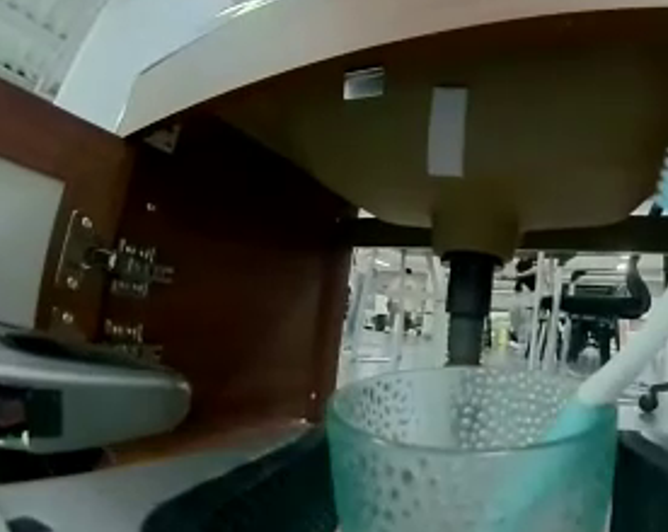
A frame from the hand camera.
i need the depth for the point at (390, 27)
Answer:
0.149 m
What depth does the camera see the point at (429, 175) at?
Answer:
0.260 m
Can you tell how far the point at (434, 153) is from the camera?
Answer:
0.239 m
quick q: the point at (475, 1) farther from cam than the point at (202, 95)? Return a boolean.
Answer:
false
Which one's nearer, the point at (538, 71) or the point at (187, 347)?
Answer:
the point at (538, 71)
